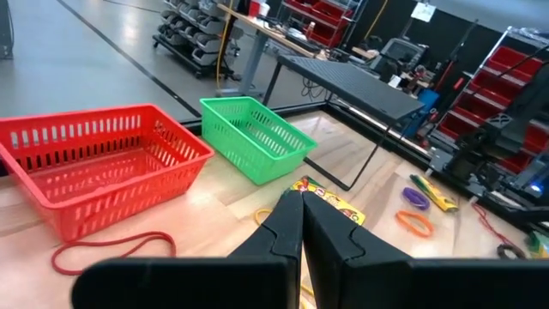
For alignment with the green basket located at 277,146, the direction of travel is left.
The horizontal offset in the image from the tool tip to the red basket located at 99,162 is 0.20 m to the left.
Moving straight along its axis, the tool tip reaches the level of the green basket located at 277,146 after 0.33 m.
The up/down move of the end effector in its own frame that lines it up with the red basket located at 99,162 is 0.05 m down.
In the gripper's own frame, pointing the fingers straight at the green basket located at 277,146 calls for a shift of 0.01 m to the left and 0.08 m down.
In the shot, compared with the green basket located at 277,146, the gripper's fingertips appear lower.
